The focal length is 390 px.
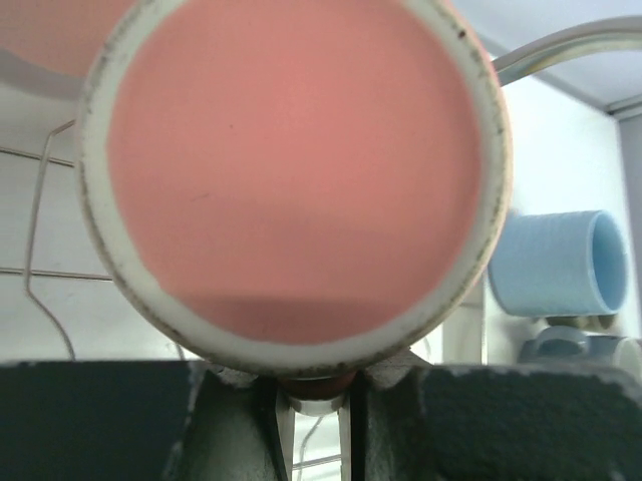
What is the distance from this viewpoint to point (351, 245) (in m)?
0.067

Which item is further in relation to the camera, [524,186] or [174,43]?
[524,186]

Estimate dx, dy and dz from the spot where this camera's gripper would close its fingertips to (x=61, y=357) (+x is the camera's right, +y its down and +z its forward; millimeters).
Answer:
(-114, 31, 21)

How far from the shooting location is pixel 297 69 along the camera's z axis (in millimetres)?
67

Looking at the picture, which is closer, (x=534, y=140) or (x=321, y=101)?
(x=321, y=101)

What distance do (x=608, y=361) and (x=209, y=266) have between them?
0.372 metres

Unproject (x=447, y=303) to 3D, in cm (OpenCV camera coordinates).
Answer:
(2.1, 1.0, 6.6)

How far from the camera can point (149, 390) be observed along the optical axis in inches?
1.29

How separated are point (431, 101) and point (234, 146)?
3.4 centimetres

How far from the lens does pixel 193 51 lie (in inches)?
2.65

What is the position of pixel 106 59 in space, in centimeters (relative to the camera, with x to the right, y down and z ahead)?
(-3.7, -3.2, 6.7)

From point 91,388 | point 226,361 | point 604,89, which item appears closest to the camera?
point 91,388

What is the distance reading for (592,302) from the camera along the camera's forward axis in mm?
322

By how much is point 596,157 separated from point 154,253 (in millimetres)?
677

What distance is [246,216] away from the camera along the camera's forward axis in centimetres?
6.7

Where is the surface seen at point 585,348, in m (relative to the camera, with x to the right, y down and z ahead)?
(0.228, 0.090, 0.336)

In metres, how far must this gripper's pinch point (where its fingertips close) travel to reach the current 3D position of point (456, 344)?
0.135

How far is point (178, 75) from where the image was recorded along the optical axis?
0.067 m

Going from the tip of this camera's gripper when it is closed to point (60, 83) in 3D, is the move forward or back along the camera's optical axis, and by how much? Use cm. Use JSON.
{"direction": "forward", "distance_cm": 3.3}

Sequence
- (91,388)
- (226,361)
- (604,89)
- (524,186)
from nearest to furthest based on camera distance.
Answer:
1. (91,388)
2. (226,361)
3. (524,186)
4. (604,89)

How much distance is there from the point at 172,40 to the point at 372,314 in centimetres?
5.8

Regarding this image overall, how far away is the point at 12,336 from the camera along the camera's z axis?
0.531ft

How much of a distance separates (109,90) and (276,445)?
0.251 ft

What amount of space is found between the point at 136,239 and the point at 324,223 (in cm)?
3.2

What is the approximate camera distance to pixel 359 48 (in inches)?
2.62

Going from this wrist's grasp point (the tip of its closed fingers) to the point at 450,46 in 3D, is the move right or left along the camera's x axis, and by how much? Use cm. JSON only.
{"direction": "right", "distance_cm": 2.2}
